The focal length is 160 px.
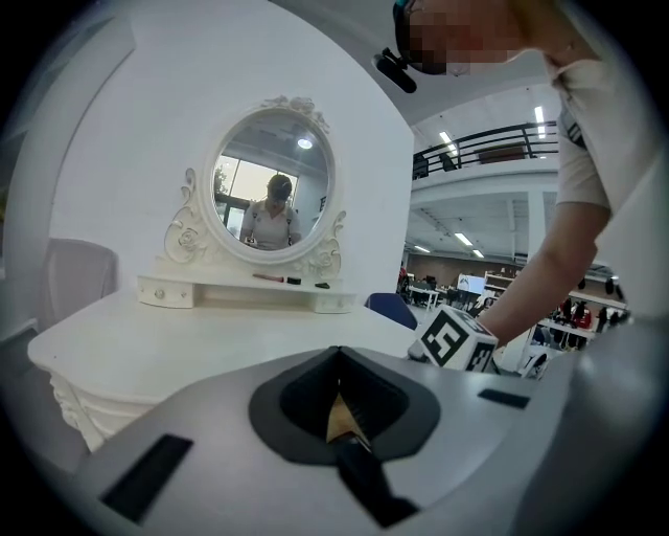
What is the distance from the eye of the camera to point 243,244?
45.8 centimetres

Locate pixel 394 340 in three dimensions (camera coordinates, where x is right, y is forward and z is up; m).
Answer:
(0.184, 0.446, -0.225)

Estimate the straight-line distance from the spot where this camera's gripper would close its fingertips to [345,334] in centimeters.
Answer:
34.7

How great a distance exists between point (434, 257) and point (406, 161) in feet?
16.043

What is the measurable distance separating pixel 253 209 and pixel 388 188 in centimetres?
64.1

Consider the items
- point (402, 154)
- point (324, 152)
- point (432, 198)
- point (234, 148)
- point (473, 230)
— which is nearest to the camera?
point (234, 148)

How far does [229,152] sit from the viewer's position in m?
0.392

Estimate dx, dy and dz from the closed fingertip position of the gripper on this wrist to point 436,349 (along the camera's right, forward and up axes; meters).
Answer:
(0.111, 0.045, -0.042)

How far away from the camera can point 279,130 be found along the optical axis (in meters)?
0.453

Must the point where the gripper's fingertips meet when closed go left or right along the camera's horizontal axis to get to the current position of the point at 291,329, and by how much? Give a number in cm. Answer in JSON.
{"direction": "left", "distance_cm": 12.4}

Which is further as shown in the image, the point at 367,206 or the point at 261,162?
the point at 367,206

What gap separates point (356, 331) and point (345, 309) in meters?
0.123

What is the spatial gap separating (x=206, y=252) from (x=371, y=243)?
0.656 meters

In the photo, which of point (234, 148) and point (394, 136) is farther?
point (394, 136)

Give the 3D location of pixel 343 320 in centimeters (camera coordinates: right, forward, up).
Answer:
(2.8, 52.0, -18.0)

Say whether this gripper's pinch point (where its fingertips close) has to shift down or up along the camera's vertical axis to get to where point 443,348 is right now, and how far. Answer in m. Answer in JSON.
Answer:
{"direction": "down", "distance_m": 0.038}

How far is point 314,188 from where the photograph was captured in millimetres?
561

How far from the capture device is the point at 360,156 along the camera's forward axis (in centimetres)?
61.6

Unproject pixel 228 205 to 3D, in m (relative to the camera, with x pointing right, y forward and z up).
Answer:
(-0.342, 0.431, 0.200)

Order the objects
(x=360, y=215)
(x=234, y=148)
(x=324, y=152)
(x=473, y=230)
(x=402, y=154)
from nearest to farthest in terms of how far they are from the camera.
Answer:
(x=234, y=148)
(x=324, y=152)
(x=360, y=215)
(x=402, y=154)
(x=473, y=230)

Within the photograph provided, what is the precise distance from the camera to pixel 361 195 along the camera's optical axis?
652 millimetres

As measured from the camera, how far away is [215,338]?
0.869ft

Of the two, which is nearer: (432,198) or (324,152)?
(324,152)

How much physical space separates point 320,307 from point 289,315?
11.6cm

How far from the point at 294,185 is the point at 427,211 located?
3.101 metres

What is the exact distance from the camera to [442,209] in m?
2.455

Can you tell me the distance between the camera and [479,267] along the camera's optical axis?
12.478ft
